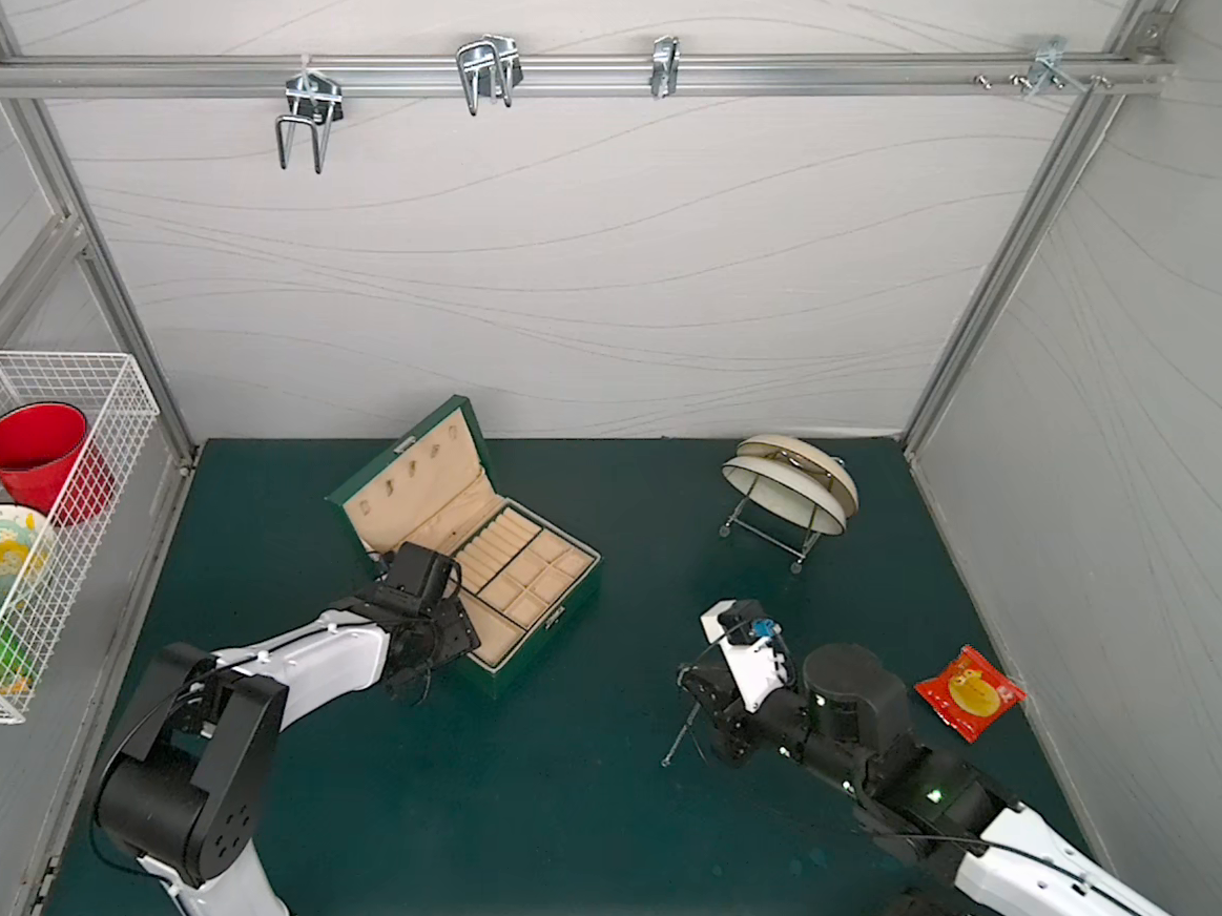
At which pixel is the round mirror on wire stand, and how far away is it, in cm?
(795, 494), 94.4 cm
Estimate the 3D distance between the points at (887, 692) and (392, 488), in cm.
60.2
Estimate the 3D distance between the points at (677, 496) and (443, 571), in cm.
44.2
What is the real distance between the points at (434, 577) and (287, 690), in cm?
29.3
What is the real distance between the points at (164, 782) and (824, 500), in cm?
78.9
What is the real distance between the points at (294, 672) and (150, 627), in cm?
58.2
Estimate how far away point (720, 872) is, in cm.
82.6
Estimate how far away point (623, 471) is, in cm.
107.2
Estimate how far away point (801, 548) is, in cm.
107.2
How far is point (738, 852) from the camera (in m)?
0.843
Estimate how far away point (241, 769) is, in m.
0.475
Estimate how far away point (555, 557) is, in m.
1.036
